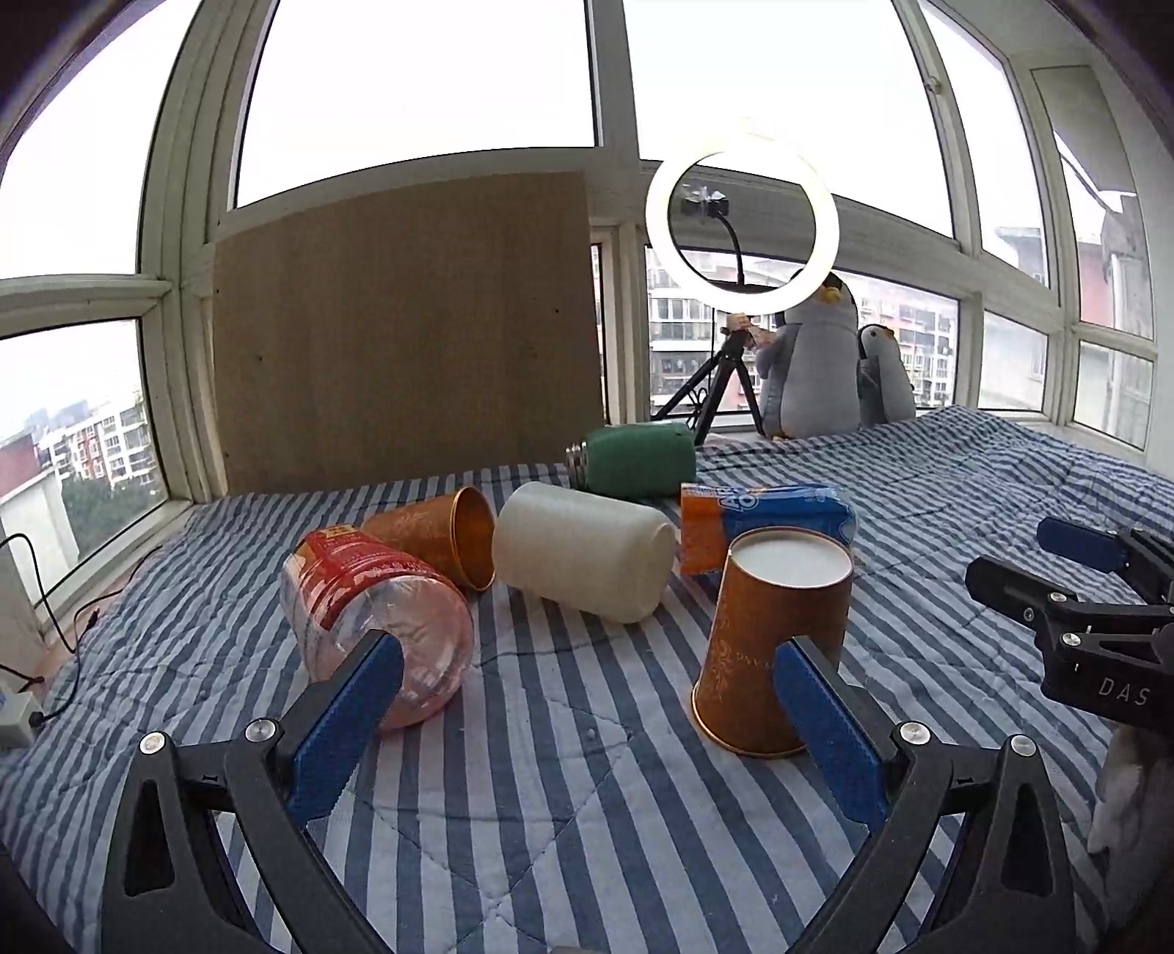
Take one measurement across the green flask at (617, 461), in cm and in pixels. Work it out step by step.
Actual size ≈ 12.4 cm
Opposite edges: (567, 464), (695, 458)
Apparent size = √((695 − 567)² + (464 − 458)²) = 128 px
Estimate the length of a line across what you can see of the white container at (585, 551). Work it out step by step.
Actual size ≈ 6.7 cm
Opposite edges: (569, 606), (596, 496)
Apparent size = √((596 − 569)² + (606 − 496)²) = 113 px
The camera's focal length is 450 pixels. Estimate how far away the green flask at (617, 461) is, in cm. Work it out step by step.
Depth = focal length × actual size / apparent size = 450 × 12.4 / 128 = 43.6 cm
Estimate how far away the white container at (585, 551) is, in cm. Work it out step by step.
Depth = focal length × actual size / apparent size = 450 × 6.7 / 113 = 26.7 cm
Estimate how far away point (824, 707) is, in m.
0.080
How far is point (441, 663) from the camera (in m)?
0.200
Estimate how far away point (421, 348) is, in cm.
51.6
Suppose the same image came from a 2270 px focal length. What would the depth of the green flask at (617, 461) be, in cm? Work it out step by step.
Depth = focal length × actual size / apparent size = 2270 × 12.4 / 128 = 219.9 cm
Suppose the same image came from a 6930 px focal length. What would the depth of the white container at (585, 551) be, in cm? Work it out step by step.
Depth = focal length × actual size / apparent size = 6930 × 6.7 / 113 = 410.9 cm
